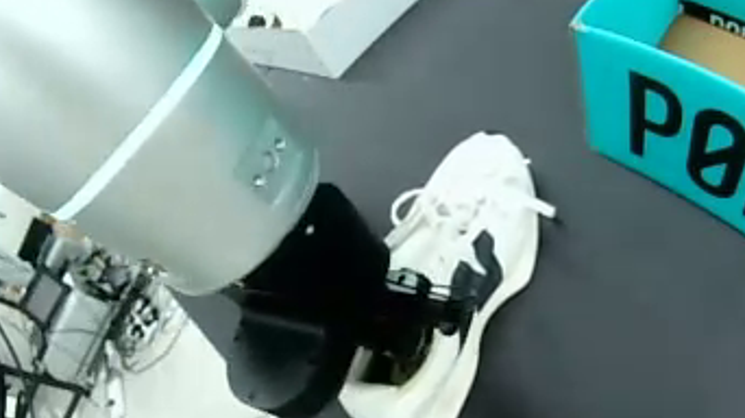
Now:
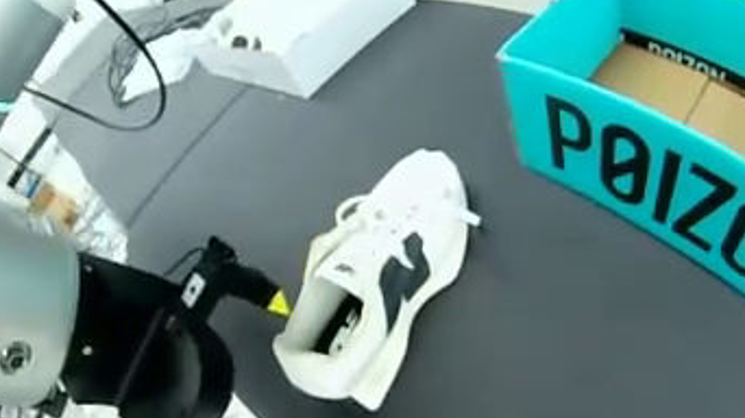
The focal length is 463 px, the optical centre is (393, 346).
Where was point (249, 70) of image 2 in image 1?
[268, 51]
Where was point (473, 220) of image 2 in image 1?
[545, 211]
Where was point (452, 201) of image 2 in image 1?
[519, 190]
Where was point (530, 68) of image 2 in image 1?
[611, 39]
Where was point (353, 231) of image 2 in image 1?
[415, 230]
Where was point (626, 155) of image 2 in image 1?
[721, 144]
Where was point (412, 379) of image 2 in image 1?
[488, 393]
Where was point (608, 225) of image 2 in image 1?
[693, 220]
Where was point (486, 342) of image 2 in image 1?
[567, 357]
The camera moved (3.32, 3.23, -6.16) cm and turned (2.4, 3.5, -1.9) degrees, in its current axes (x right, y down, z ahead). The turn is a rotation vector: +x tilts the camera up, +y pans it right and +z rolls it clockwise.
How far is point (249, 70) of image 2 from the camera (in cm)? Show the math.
Same point in image 1: (268, 51)
Lens distortion: too large to triangulate
Depth by eye: about 69.2 cm
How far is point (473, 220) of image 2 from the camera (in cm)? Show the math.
Same point in image 1: (545, 211)
Lens distortion: too large to triangulate
Depth by eye: about 45.8 cm
